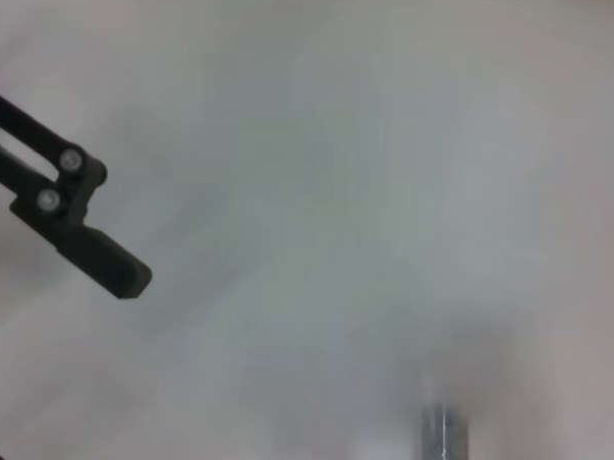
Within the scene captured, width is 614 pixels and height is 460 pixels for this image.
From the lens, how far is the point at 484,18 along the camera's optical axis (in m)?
0.23

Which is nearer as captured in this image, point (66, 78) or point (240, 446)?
point (240, 446)

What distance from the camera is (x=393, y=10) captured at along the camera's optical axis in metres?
0.23

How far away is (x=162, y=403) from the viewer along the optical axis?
0.22 metres

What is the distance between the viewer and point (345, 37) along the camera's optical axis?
0.763 ft

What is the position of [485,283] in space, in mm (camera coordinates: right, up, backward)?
(61, -18, -211)

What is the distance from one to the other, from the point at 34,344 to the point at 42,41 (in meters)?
0.12

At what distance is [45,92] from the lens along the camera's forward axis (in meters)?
0.24

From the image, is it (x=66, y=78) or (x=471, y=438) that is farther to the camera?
(x=66, y=78)

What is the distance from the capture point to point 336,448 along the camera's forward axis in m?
0.21

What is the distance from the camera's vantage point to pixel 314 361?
8.37 inches

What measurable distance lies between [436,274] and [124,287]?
4.22 inches

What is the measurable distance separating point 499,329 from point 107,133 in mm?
159

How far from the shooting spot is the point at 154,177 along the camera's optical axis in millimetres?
231

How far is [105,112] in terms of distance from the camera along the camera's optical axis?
0.24 m

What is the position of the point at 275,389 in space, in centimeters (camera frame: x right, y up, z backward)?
(-1.1, -5.5, -21.2)

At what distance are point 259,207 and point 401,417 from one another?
88 millimetres

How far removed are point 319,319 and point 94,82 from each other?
0.412 feet

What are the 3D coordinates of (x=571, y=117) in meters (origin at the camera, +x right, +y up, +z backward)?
(0.093, 0.039, -0.218)

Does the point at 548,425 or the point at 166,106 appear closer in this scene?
the point at 548,425

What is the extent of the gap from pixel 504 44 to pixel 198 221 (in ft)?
0.42
